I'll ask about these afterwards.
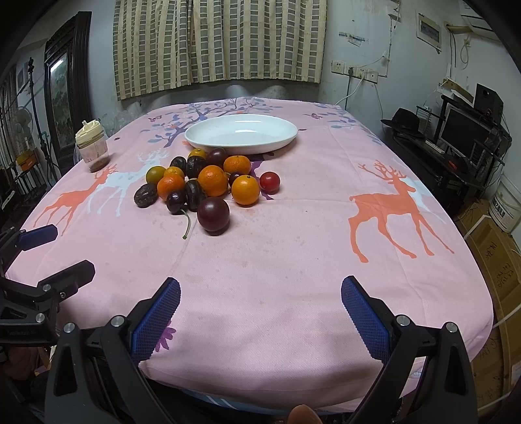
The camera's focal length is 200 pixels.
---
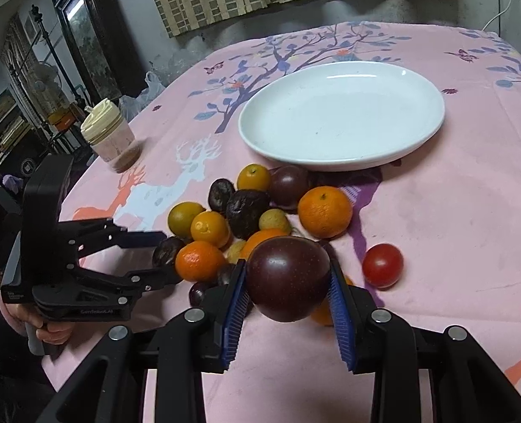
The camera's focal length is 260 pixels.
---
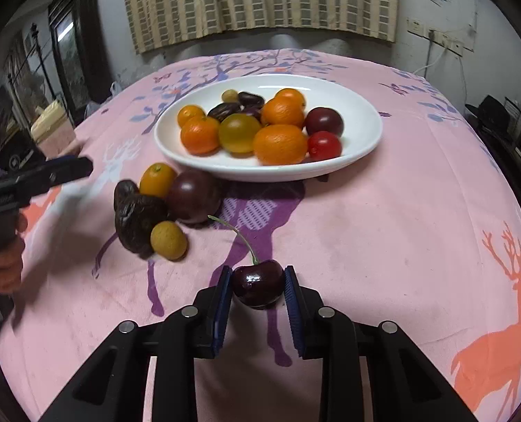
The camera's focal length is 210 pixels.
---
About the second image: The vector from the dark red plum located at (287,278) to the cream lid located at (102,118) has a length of 42.6 cm.
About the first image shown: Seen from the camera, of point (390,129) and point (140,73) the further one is point (390,129).
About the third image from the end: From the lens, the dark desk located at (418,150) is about 87.0 cm away.
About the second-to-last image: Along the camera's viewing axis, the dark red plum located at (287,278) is 10.0 cm out.
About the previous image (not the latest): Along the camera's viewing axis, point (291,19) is 95.8 cm out.
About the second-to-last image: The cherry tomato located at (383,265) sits 15.6 cm from the camera.
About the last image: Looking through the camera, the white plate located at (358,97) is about 23.0 cm away.
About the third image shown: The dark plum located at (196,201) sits 14.1 cm from the camera.
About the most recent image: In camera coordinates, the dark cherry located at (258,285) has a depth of 10.6 cm.
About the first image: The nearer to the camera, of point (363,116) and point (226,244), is point (226,244).
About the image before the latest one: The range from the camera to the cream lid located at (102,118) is 36.4 cm.
